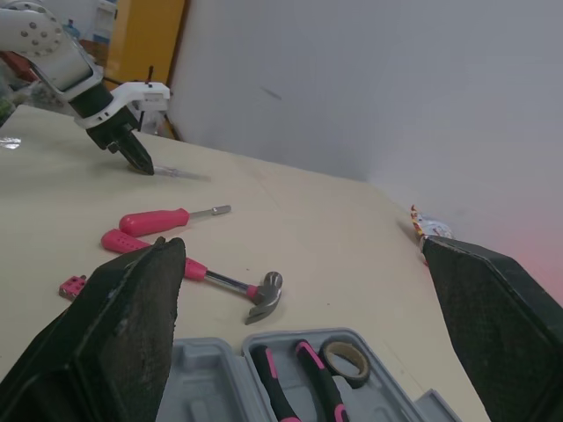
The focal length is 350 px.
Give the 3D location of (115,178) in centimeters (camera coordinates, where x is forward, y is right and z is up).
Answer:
(44.3, -21.2, 4.8)

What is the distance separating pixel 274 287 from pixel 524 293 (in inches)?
11.19

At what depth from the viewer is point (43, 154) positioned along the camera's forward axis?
43.1 cm

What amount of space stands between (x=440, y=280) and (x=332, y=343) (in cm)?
22.0

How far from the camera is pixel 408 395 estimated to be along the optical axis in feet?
0.956

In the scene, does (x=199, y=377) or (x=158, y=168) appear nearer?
(x=199, y=377)

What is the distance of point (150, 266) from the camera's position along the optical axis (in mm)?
75

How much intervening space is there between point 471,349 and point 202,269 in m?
0.278

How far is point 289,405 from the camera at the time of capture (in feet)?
0.730

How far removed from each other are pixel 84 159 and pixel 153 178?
9.1 cm

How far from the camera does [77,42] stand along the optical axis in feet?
1.291

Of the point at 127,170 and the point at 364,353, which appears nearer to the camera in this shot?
the point at 364,353

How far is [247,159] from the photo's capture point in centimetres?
73.7

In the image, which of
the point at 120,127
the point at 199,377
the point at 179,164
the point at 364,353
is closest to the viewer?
the point at 199,377

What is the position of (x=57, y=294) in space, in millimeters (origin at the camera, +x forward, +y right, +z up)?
(249, -162, -56)

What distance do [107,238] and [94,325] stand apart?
11.30 inches

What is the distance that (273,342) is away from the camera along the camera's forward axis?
0.264m

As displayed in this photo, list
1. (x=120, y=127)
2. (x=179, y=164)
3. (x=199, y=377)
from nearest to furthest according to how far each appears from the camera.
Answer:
1. (x=199, y=377)
2. (x=120, y=127)
3. (x=179, y=164)

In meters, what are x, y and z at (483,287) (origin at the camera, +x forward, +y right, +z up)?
(0.072, 0.043, -0.015)

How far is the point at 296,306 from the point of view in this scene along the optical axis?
345 mm

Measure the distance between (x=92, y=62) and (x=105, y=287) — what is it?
1.413ft

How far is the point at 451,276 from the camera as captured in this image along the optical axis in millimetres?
84

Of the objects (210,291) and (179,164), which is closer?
(210,291)
